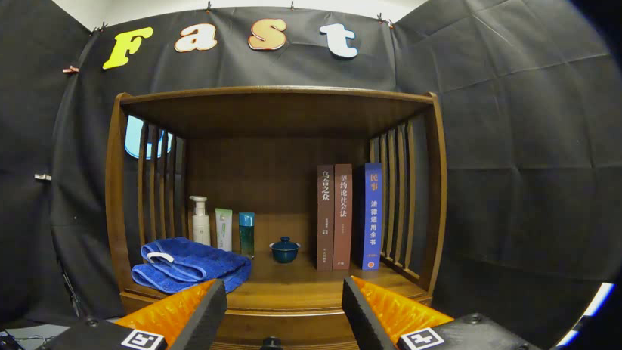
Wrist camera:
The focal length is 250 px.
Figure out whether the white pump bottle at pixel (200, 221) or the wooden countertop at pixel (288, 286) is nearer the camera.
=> The wooden countertop
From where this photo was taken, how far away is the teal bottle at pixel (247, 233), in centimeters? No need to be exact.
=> 57 cm
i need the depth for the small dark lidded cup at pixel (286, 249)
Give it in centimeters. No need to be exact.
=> 55 cm
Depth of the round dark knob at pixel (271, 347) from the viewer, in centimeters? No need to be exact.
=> 28 cm
